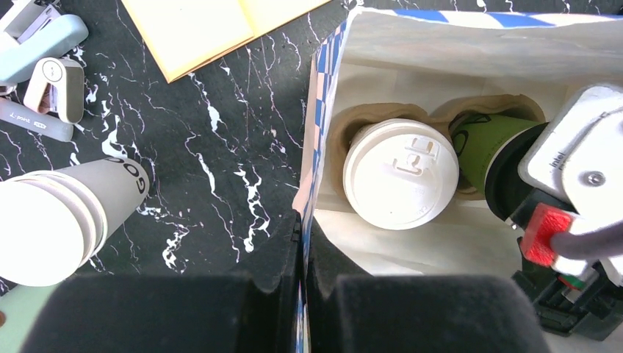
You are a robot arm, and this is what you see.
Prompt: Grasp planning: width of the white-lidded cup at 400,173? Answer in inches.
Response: 3.5 inches.

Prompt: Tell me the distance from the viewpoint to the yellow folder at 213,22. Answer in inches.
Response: 12.5 inches.

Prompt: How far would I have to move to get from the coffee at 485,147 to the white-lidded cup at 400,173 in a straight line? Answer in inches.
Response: 3.2 inches.

